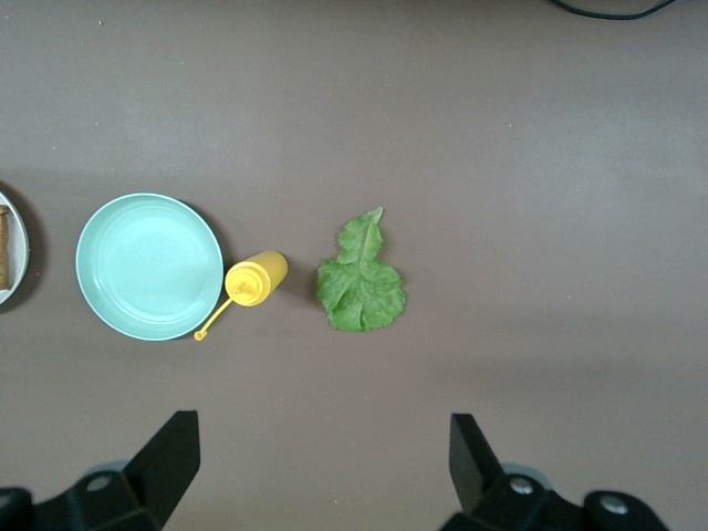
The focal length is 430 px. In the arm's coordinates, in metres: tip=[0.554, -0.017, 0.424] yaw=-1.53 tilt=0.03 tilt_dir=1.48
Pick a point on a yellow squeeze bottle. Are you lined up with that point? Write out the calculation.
Yellow squeeze bottle: at (254, 277)
Spot straight below the gripper: (354, 277)
Offset right in the picture ≈ -0.098 m
Offset up in the picture ≈ 0.020 m
Picture right, in the arm's axes = (cos(yaw), sin(yaw)) = (cos(-1.53), sin(-1.53)) = (0.041, -0.999)
Picture up, in the arm's axes = (-sin(yaw), cos(yaw)) = (0.999, 0.041)
Move = offset right · picture right + offset up · picture up = -0.098 · (0.041, -0.999) + 0.020 · (0.999, 0.041) = (0.016, 0.099) m
New position = tip + move = (0.554, -0.017) + (0.016, 0.099) = (0.570, 0.082) m
Distance to move = √(0.016² + 0.099²) = 0.100 m
Lined up (within 0.02 m)? 0.100 ≥ 0.02, so no
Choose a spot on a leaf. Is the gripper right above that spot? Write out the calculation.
Leaf: at (360, 292)
Spot straight below the gripper: (354, 277)
Offset right in the picture ≈ 0.007 m
Offset up in the picture ≈ -0.021 m
Picture right, in the arm's axes = (cos(yaw), sin(yaw)) = (cos(-1.53), sin(-1.53)) = (0.041, -0.999)
Picture up, in the arm's axes = (-sin(yaw), cos(yaw)) = (0.999, 0.041)
Move = offset right · picture right + offset up · picture up = 0.007 · (0.041, -0.999) + (-0.021) · (0.999, 0.041) = (-0.021, -0.008) m
New position = tip + move = (0.554, -0.017) + (-0.021, -0.008) = (0.533, -0.025) m
Distance to move = √((-0.021)² + (-0.008)²) = 0.022 m
Lined up (within 0.02 m)? 0.022 ≥ 0.02, so no
